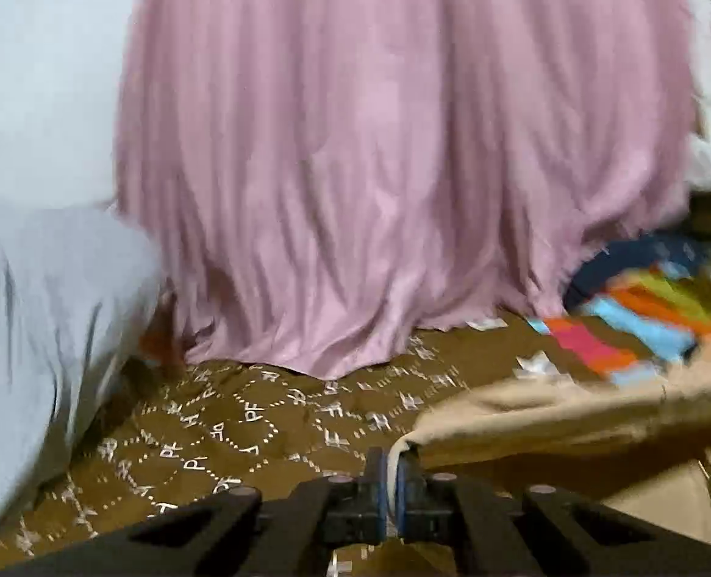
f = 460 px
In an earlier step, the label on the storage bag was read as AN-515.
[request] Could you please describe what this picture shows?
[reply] A dark gripper holds a beige piece of fabric above a brown patterned cloth, with pink draped fabric behind it, a grey item on the left and colourful striped fabric on the right.
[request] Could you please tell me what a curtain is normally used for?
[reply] Covering a window or blocking light
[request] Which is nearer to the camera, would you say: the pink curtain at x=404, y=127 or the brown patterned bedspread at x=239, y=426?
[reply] The brown patterned bedspread, I think.
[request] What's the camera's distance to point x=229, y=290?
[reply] Depth: 97.7 cm.
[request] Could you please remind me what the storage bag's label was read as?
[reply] The storage bag's label was read as AN-515.
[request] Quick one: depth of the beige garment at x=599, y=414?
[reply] It's 16.2 cm away.
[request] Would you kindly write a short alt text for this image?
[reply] A gripper holding beige fabric over a brown patterned cloth.
